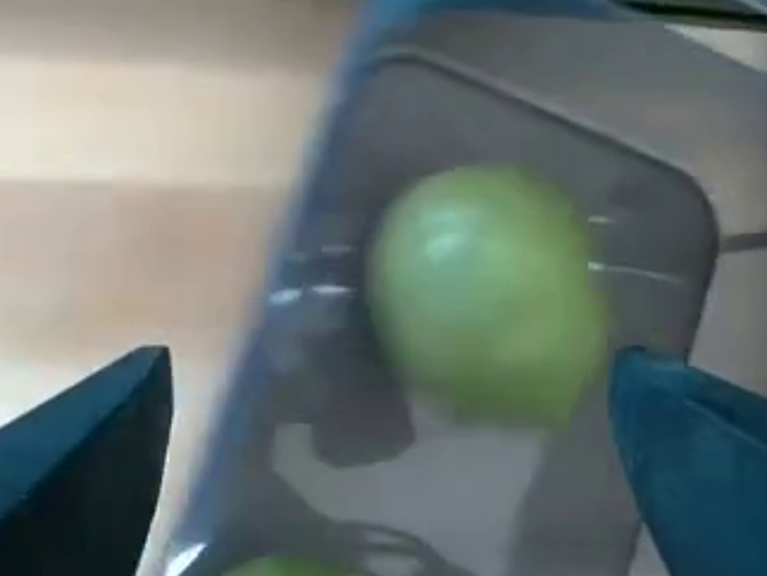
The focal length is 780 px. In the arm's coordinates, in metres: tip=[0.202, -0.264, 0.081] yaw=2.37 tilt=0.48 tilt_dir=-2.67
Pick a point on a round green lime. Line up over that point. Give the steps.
Round green lime: pixel (491, 291)
Spot straight below the gripper: (318, 368)
Gap right in the picture ≈ 0.033 m
Gap up in the picture ≈ 0.018 m
Picture right, in the arm's axes = (cos(yaw), sin(yaw)) = (cos(2.37), sin(2.37)) = (-0.717, 0.697)
Picture up, in the arm's axes = (-sin(yaw), cos(yaw)) = (-0.697, -0.717)
Move = gap right × picture right + gap up × picture up = 0.033 × (-0.717, 0.697) + 0.018 × (-0.697, -0.717) = (-0.036, 0.010) m
Goal = tip + move = (0.202, -0.264) + (-0.036, 0.010) = (0.166, -0.254) m
Length of the move = √((-0.036)² + 0.010²) = 0.037 m
Lined up before moving (within 0.02 m)? 0.037 ≥ 0.02, so no
